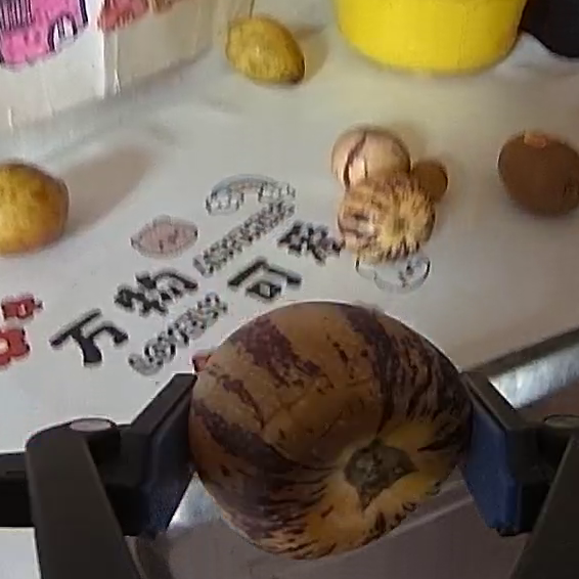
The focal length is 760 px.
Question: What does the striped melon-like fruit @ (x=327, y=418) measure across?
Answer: 46 millimetres.

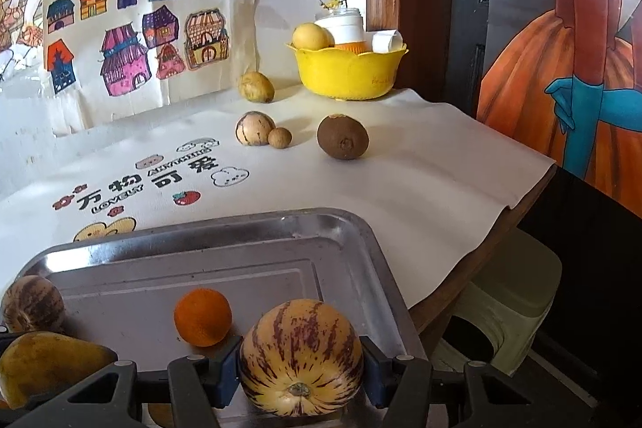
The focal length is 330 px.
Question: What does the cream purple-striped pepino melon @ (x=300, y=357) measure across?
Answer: 44 millimetres.

